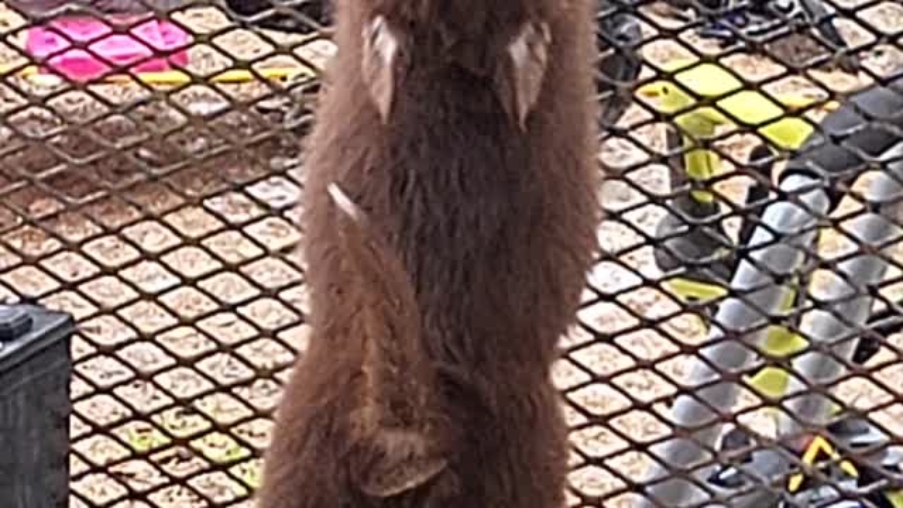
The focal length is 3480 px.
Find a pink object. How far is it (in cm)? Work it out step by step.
Pixel: (107, 45)
Edge pixels: (26, 45), (185, 47)
Size in pixels = √((185 - 26)² + (47 - 45)²) = 159 px
Actual size ≈ 12.0 cm
Depth = focal length · actual size / size in pixels = 3480 · 12.0 / 159 = 262.6 cm
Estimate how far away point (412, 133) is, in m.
1.99
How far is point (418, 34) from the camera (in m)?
1.95
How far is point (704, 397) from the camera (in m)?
2.55
